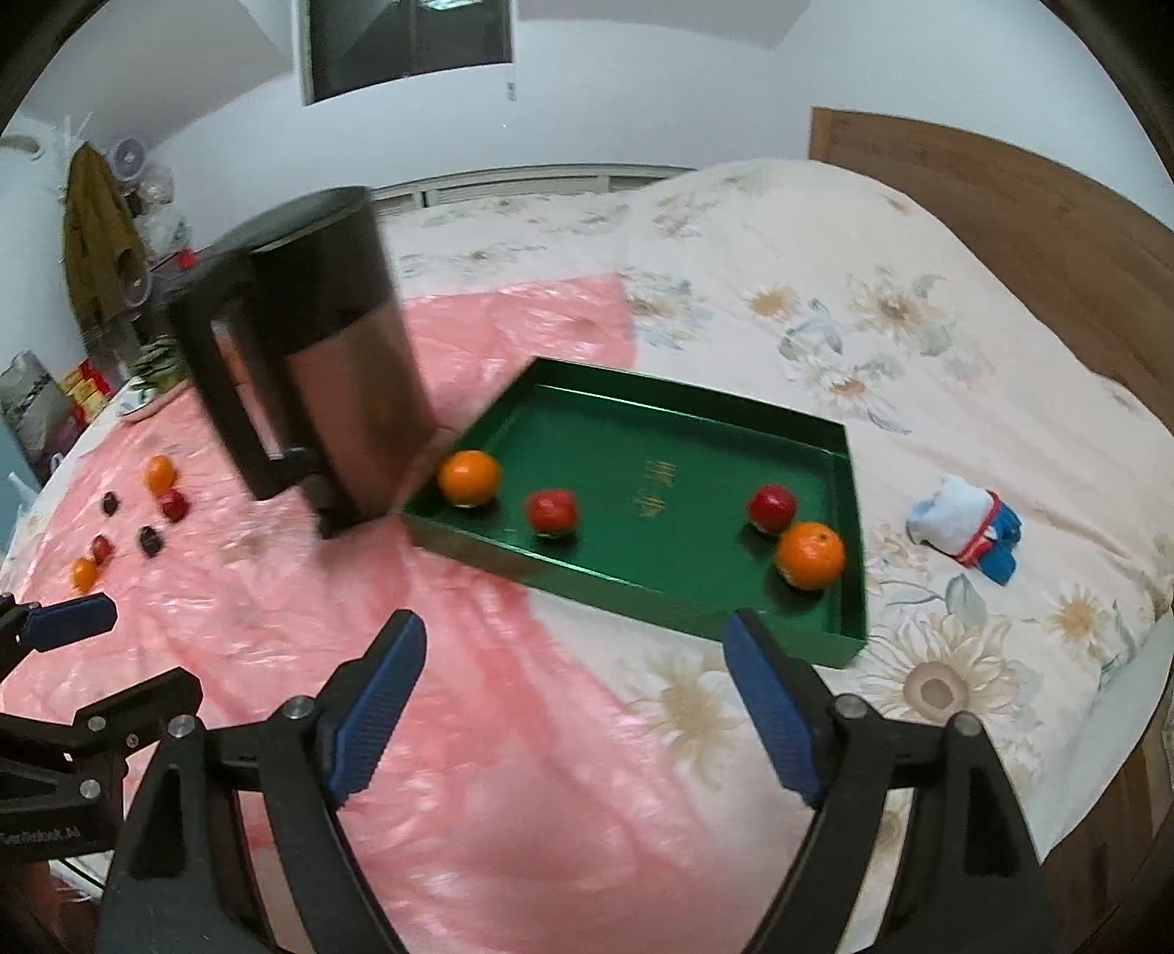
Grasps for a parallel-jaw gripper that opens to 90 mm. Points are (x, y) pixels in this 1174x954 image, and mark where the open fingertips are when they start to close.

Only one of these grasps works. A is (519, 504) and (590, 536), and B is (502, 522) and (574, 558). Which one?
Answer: A

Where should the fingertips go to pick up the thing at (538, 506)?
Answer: [[503, 523], [599, 518]]

